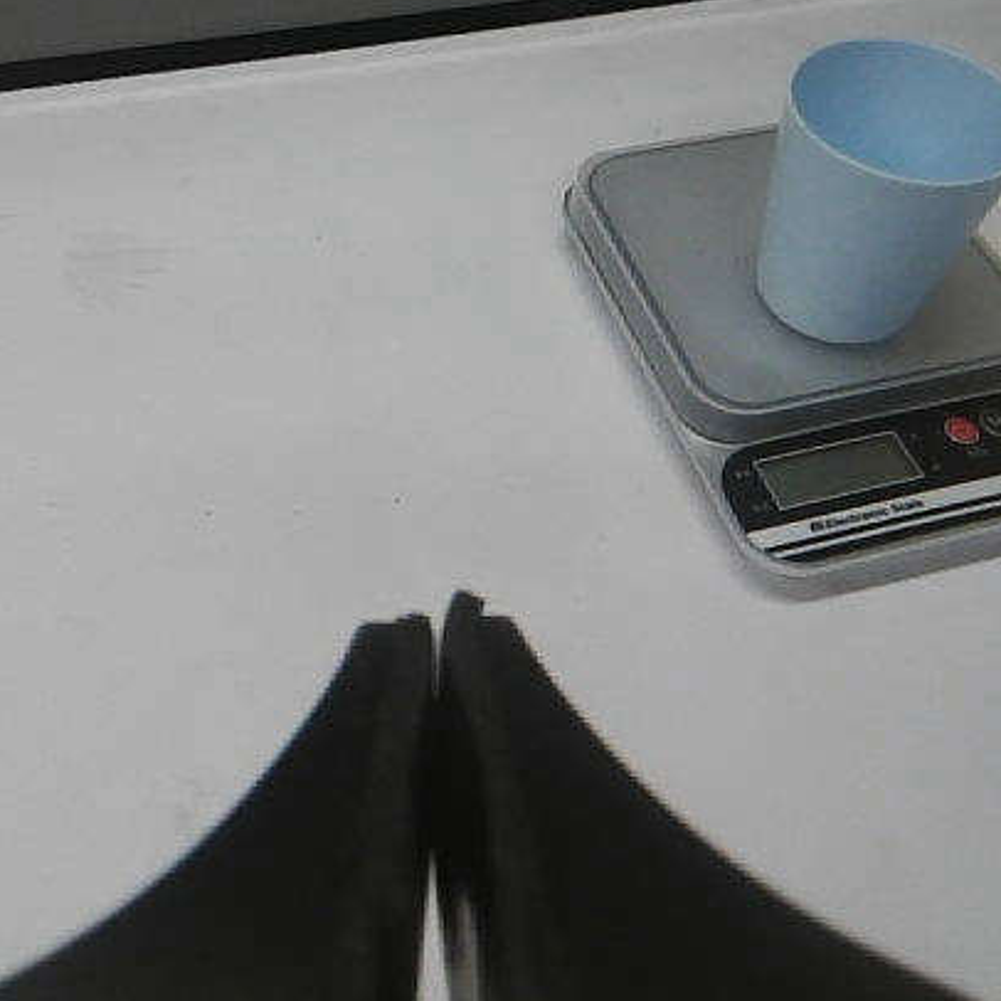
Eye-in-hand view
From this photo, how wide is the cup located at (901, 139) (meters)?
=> 0.067
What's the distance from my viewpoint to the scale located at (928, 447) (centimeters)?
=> 42.4
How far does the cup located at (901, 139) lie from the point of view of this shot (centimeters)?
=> 42.1
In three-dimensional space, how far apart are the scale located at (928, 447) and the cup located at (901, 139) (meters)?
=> 0.107
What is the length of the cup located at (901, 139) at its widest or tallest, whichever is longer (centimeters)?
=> 10.4
